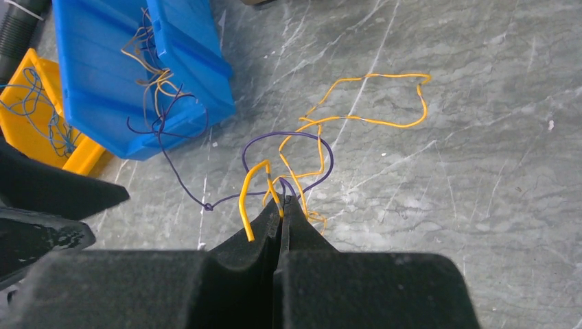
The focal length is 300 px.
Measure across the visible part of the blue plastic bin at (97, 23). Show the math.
Real span ≈ 17.9 cm
Opposite edges: (62, 83), (230, 66)
Span in pixels = sqrt((230 - 62)^2 + (83 - 66)^2) = 169 px
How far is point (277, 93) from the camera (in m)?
0.34
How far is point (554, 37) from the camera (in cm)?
23.7
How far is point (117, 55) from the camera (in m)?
0.39
